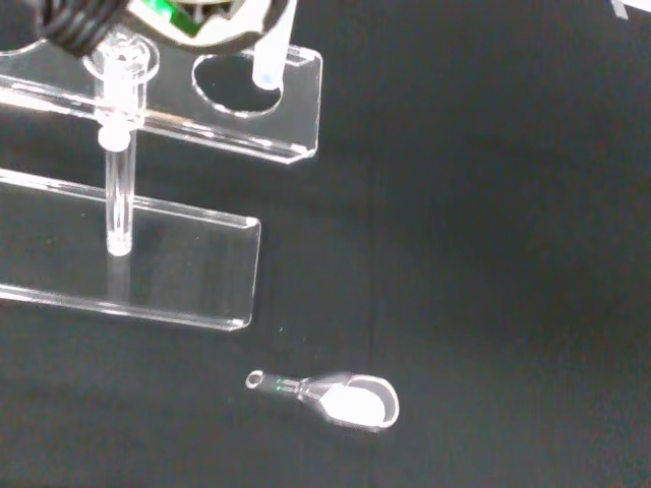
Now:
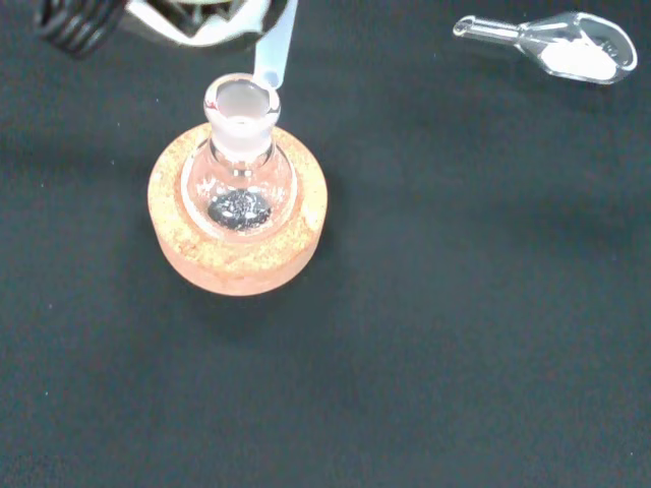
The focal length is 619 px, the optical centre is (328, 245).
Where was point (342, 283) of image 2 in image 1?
out of view
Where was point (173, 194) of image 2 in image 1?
out of view
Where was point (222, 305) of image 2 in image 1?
out of view
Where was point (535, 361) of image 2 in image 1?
out of view
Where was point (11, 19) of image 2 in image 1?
out of view
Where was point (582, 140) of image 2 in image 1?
out of view
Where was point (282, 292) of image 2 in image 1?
out of view
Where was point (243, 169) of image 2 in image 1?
out of view
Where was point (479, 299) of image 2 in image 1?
out of view
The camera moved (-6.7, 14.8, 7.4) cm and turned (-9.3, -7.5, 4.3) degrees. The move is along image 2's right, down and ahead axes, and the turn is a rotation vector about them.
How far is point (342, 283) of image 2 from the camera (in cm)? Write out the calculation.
In image 1: out of view, so can't triangulate
Depth by eye ≈ 29.7 cm
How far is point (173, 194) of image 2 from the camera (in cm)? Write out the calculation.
In image 1: out of view, so can't triangulate
Depth by eye ≈ 26.9 cm
